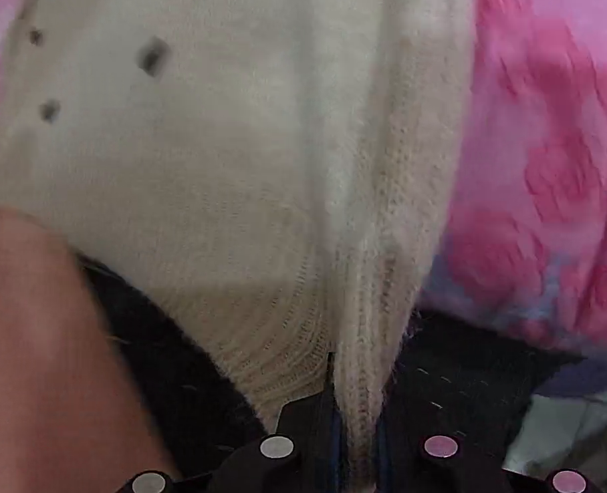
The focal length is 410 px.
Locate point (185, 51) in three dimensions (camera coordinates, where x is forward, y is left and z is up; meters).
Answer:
(0.144, 0.048, 0.076)

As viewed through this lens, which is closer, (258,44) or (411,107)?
(411,107)

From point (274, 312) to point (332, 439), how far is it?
1.89 inches

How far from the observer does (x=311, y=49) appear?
0.119m

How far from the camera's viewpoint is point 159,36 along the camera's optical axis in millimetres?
153

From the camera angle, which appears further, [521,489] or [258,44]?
[258,44]

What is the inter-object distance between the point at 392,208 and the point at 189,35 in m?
0.113

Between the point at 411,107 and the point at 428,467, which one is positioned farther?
the point at 411,107

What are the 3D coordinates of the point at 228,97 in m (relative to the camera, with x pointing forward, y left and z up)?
(0.133, 0.026, 0.050)

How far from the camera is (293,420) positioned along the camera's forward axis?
8.4cm

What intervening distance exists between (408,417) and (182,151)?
11.2cm

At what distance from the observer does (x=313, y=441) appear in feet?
0.253

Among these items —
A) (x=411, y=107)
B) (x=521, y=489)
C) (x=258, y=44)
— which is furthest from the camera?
(x=258, y=44)

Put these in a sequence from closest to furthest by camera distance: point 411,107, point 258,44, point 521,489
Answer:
point 521,489
point 411,107
point 258,44

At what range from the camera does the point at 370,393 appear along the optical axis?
9.1 centimetres

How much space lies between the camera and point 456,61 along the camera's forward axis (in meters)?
0.094

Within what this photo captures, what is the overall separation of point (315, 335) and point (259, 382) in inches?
0.98

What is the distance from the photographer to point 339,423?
0.281 ft

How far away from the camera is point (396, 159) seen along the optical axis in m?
0.096

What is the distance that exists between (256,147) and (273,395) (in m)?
0.076

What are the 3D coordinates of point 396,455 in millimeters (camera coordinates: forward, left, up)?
(73, -18, -42)

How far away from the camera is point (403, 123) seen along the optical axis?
96 mm

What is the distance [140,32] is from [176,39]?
29 mm
